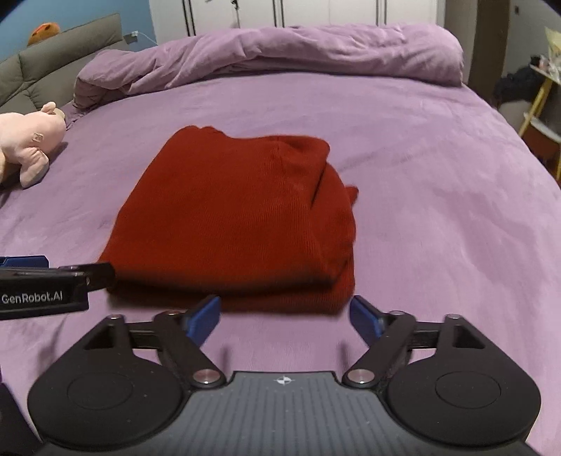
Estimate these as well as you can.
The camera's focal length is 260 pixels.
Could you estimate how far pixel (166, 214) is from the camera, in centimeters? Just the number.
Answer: 22.7
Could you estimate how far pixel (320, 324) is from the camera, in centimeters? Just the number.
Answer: 19.6
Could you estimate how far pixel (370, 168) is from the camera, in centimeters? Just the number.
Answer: 33.4
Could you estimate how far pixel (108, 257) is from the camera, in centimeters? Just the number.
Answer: 20.4
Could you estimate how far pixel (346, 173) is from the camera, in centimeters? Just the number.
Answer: 32.9
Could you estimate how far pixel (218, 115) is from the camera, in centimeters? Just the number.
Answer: 50.7
